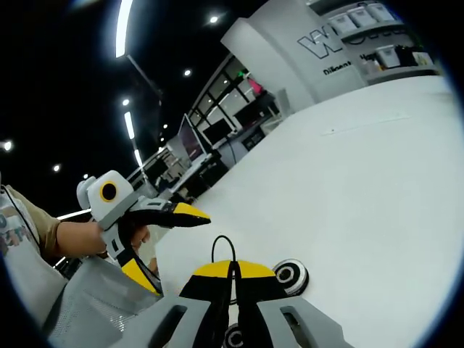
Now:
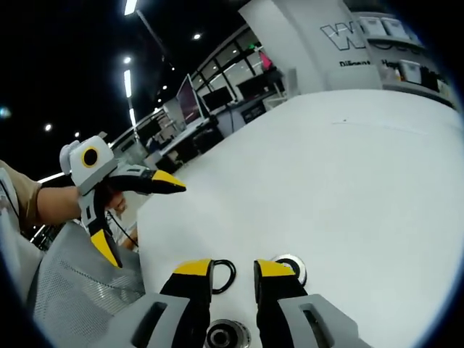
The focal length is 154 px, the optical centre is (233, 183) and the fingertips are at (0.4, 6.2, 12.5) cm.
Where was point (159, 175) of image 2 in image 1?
[181, 207]
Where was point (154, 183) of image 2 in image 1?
[176, 217]
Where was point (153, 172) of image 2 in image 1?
[174, 205]
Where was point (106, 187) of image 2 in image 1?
[128, 221]
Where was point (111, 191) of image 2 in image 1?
[133, 225]
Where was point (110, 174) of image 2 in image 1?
[131, 208]
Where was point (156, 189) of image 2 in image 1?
[179, 222]
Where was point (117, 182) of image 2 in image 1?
[138, 216]
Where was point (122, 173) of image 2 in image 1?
[142, 207]
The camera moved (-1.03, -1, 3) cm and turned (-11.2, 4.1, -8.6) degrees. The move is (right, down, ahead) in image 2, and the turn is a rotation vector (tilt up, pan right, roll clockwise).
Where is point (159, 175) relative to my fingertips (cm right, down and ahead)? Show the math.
Same point in image 1: (181, 207)
Lens distortion: small
Corrected for the turn = (181, 207) rotated by (11.2, -4.1, 8.6) degrees = (168, 168)
Parallax in x = 168 - 159 = 9 px, too small to triangulate
Estimated depth ≈ 18.6 cm
Right of the camera ≈ -9.8 cm
Down from the camera ≈ -1.1 cm
Offset = (right, down, depth) - fingertips = (-9.8, -1.1, 18.6) - (0.4, 6.2, 12.5) = (-10.2, -7.3, 6.1) cm
Would the fingertips close on that exact spot? no
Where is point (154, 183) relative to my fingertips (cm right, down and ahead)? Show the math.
Same point in image 1: (176, 217)
Lens distortion: small
Corrected for the turn = (176, 217) rotated by (11.2, -4.1, 8.6) degrees = (162, 177)
Parallax in x = 162 - 154 = 8 px, too small to triangulate
Estimated depth ≈ 17.9 cm
Right of the camera ≈ -10.2 cm
Down from the camera ≈ 0.0 cm
Offset = (right, down, depth) - fingertips = (-10.2, 0.0, 17.9) - (0.4, 6.2, 12.5) = (-10.6, -6.2, 5.4) cm
Would the fingertips close on that exact spot? no
